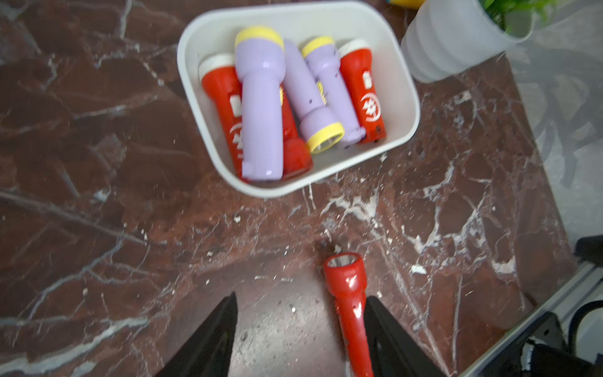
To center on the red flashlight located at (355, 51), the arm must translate right.
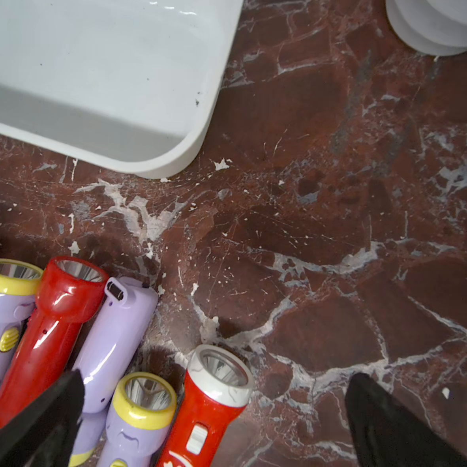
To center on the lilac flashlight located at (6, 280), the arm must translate left.
